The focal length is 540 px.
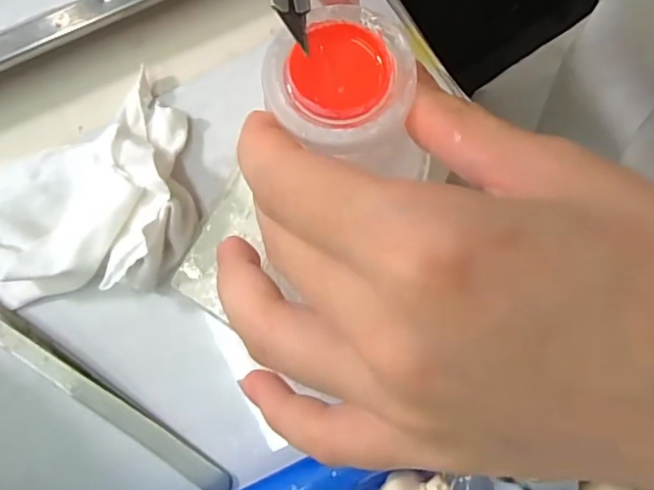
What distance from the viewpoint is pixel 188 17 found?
0.693ft

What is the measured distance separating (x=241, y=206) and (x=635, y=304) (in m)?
0.132

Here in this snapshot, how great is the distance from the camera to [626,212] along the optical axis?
0.099 meters

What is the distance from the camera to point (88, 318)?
19.4 cm

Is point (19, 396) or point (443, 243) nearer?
point (443, 243)

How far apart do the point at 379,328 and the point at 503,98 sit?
29.9cm

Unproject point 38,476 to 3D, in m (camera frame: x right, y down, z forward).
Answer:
(-0.094, 0.074, 0.187)

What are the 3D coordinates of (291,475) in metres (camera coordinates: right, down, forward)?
(-0.009, 0.063, 0.157)

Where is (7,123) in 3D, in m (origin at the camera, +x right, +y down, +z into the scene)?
(-0.124, -0.048, 0.210)

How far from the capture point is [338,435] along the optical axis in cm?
13.2

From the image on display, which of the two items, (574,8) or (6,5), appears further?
(574,8)

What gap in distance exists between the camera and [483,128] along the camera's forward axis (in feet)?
0.408

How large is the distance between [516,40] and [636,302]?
14.07 inches

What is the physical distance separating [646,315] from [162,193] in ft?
0.465

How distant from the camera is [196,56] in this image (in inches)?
8.43

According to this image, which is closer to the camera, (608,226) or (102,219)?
(608,226)

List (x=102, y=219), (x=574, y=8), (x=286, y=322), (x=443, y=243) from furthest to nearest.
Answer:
1. (x=574, y=8)
2. (x=102, y=219)
3. (x=286, y=322)
4. (x=443, y=243)

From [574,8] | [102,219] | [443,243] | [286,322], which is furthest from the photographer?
[574,8]

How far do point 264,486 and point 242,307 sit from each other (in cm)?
5.5

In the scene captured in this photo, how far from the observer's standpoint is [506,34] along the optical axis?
398mm

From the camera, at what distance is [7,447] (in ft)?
0.620

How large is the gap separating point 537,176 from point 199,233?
11.8 centimetres

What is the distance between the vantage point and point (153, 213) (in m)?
0.178
